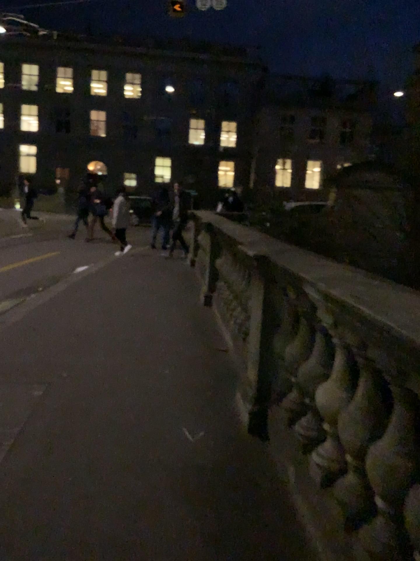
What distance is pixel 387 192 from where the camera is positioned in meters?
2.13

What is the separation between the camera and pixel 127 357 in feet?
12.6

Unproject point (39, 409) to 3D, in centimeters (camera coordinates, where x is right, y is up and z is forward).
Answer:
(-104, -83, 287)

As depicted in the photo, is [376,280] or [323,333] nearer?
[376,280]

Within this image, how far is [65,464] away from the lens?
2305 millimetres

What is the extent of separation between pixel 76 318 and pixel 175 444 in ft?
8.68

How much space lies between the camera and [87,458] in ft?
7.77

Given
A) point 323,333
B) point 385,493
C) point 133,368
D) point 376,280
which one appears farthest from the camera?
point 133,368

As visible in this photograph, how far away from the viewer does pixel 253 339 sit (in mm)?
3232

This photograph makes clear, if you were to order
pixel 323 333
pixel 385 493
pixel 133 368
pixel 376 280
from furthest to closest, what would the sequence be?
pixel 133 368, pixel 323 333, pixel 376 280, pixel 385 493

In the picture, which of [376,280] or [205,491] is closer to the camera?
[376,280]

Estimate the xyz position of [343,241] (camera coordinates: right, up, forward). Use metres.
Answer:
(0.76, 0.19, 2.64)

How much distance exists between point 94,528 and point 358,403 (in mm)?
1159

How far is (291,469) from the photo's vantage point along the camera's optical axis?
2234mm

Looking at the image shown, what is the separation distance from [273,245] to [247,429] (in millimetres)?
1092

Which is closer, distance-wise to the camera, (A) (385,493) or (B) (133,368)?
(A) (385,493)

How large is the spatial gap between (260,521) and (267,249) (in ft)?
4.55

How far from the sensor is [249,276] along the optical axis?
12.6 feet

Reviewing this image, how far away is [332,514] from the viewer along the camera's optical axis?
1.78 meters

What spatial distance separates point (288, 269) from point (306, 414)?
75 centimetres

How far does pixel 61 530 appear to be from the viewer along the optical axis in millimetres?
1856

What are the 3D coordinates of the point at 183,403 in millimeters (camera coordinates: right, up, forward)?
(-165, -836, 3049)

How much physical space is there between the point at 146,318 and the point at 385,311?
3.86m
